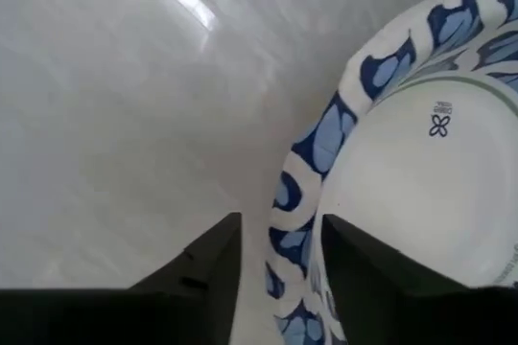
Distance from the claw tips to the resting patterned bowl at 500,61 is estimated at 12 centimeters.
